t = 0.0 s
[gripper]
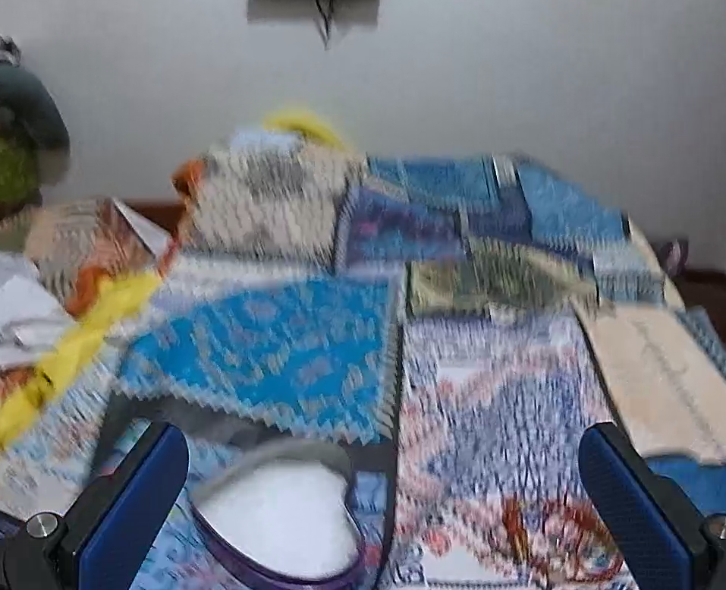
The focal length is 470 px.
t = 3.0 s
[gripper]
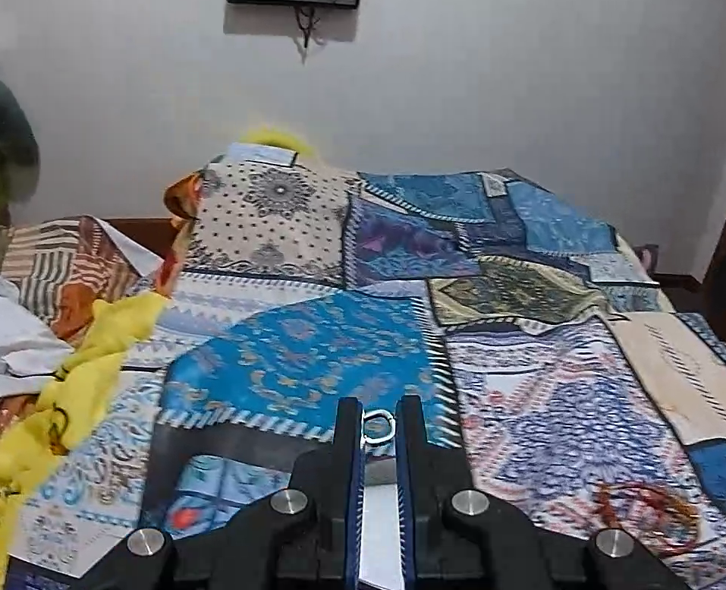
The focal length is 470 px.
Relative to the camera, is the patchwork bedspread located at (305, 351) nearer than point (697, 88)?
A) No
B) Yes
B) Yes
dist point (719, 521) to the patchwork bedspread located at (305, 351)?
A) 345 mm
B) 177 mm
A) 345 mm
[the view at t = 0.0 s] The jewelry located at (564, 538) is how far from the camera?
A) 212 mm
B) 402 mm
A) 212 mm
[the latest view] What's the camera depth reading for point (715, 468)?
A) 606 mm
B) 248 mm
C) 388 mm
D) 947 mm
B) 248 mm
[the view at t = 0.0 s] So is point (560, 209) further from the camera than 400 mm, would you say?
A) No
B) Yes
B) Yes
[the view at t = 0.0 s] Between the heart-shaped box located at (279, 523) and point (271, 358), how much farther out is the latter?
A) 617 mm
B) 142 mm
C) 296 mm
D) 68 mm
B) 142 mm
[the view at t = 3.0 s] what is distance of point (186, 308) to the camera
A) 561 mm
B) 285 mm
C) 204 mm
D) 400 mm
A) 561 mm
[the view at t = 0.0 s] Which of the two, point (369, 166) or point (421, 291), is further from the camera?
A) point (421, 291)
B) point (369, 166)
B) point (369, 166)
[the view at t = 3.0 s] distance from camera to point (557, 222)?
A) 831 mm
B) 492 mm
A) 831 mm
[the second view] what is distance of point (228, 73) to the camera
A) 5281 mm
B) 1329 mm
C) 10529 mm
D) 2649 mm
B) 1329 mm
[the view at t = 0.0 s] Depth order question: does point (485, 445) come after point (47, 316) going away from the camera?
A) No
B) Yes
A) No
